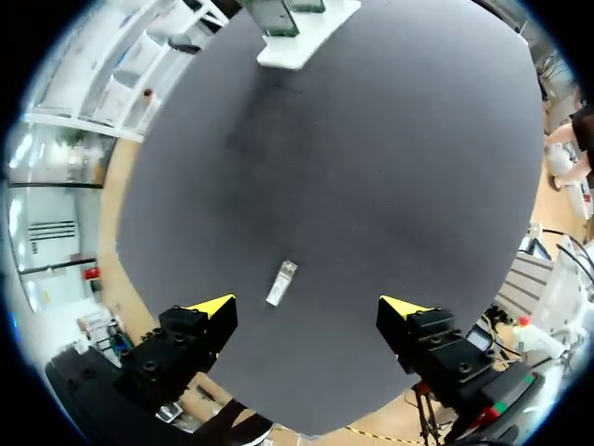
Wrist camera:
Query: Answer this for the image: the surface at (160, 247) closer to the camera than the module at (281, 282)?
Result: no
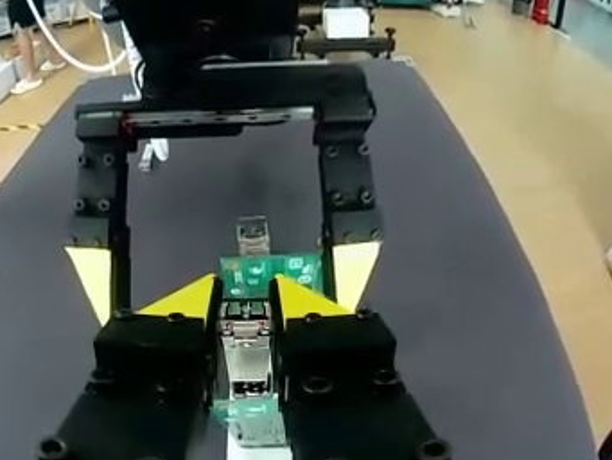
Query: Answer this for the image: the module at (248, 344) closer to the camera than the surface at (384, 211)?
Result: yes
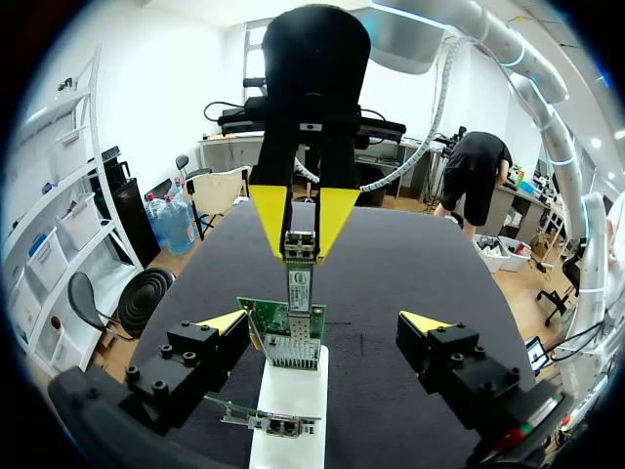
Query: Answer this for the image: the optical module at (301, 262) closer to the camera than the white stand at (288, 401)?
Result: yes
